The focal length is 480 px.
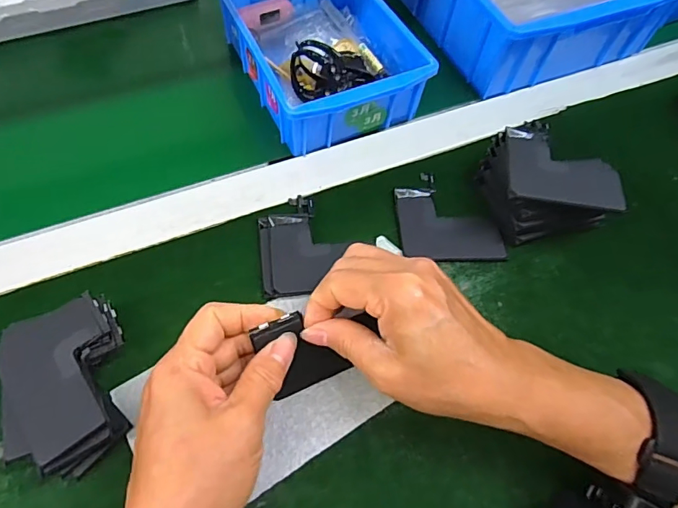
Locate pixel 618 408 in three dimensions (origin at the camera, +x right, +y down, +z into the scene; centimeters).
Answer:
(13.5, 7.4, 24.6)

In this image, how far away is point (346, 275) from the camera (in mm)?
257

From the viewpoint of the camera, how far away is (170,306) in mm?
326

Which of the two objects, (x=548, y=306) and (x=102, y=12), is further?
(x=102, y=12)

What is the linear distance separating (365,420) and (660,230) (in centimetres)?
27.2

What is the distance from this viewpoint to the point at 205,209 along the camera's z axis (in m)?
0.367

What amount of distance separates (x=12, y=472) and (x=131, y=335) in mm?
93

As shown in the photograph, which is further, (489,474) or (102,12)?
(102,12)

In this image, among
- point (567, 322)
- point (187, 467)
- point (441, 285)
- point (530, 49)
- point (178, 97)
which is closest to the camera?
point (187, 467)

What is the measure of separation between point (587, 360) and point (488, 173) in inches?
5.76

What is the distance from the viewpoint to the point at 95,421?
0.263m

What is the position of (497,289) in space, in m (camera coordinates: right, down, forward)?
(0.113, 0.024, 0.350)

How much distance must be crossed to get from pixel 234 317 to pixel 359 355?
7.1 centimetres

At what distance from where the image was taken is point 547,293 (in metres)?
0.352

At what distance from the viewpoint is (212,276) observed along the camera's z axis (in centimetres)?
34.1

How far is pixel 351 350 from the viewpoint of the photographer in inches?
10.48

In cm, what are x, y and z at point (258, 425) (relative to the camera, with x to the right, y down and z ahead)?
(-4.0, 8.2, 24.2)

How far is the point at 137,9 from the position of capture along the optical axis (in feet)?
1.545

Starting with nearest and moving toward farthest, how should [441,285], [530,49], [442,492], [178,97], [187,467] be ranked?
1. [187,467]
2. [441,285]
3. [442,492]
4. [530,49]
5. [178,97]

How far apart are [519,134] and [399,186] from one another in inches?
3.84

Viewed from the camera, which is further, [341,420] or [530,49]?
[530,49]

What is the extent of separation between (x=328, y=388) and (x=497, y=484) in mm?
109

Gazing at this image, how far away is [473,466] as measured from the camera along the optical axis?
0.972ft
